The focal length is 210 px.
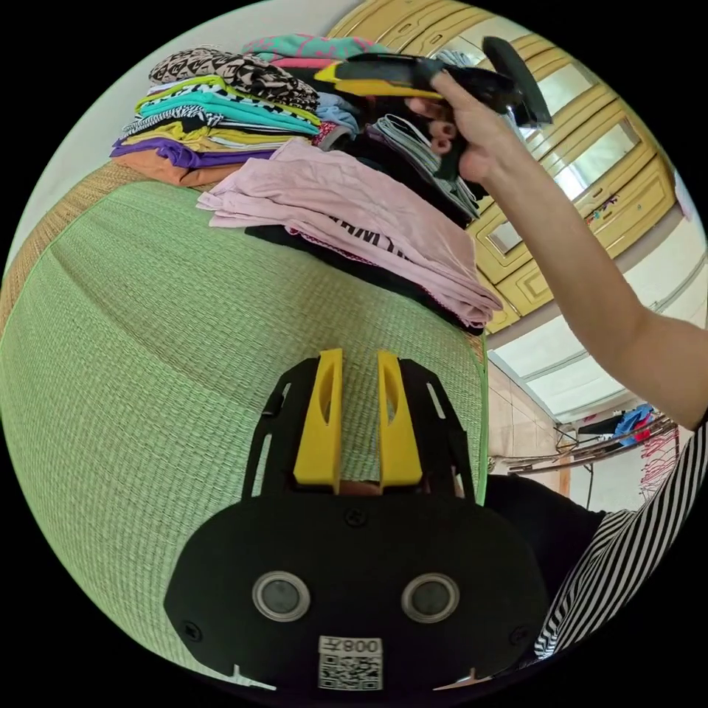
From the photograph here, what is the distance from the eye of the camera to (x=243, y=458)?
0.553 ft

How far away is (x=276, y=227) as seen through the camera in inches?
10.67

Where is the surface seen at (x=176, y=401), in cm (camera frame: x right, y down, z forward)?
(-18.5, 4.3, 15.8)

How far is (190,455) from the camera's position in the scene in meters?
0.147

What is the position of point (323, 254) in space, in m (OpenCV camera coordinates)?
(-0.057, -0.167, 0.304)

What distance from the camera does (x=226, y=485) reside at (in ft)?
0.504

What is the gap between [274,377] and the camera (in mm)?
211

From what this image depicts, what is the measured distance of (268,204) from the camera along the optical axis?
249 mm

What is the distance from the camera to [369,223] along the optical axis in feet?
0.992

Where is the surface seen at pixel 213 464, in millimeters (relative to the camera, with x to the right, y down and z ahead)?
(-141, 102, 155)

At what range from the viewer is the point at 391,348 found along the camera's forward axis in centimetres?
30.2

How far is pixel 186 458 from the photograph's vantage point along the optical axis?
144 mm
